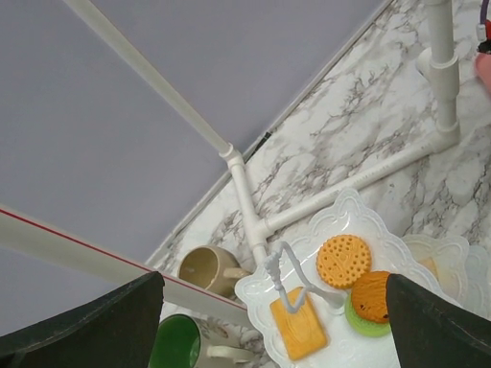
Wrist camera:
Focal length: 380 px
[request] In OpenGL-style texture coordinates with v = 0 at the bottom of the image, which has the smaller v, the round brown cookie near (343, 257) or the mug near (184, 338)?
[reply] the mug
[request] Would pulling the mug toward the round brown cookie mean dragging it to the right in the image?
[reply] yes
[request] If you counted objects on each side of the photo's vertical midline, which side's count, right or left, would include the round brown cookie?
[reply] right
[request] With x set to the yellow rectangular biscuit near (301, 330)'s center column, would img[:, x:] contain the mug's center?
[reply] no
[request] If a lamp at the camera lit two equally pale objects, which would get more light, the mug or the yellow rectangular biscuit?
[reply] the yellow rectangular biscuit
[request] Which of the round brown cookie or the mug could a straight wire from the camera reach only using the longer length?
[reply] the mug
